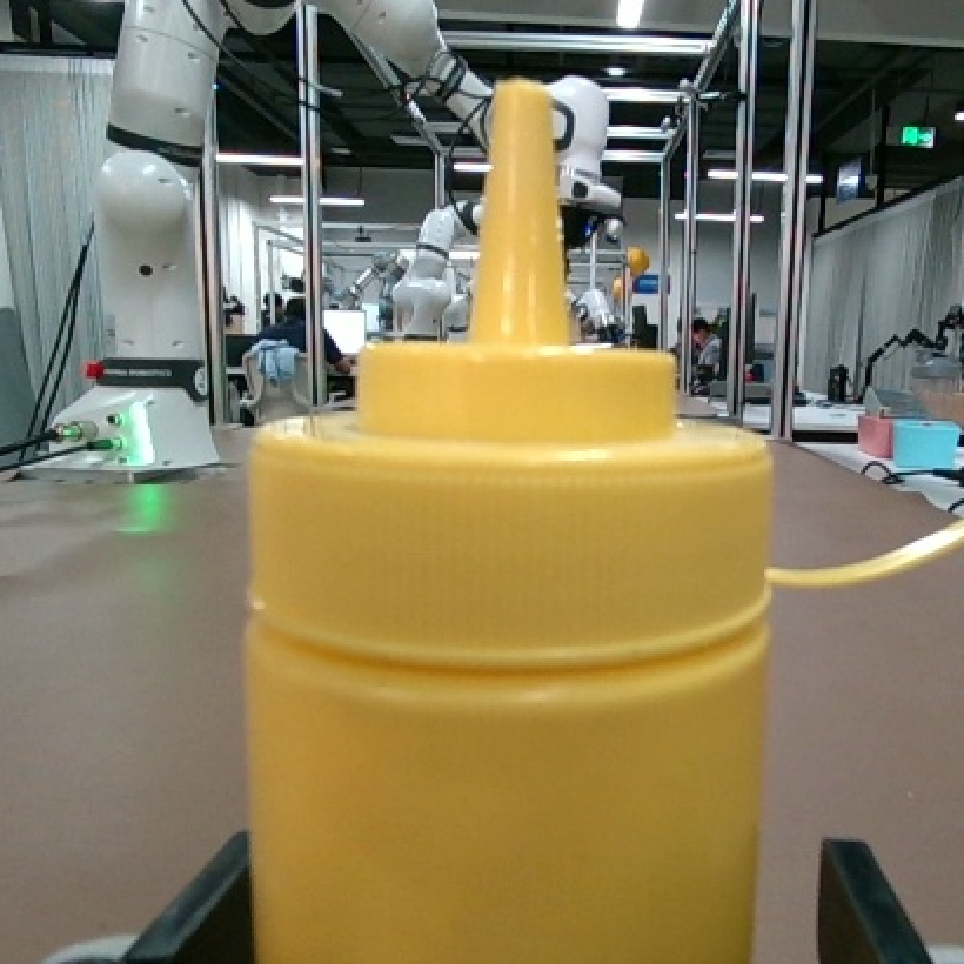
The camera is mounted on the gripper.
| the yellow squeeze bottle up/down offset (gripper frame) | 58 mm up |
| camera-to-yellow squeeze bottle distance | 88 mm |
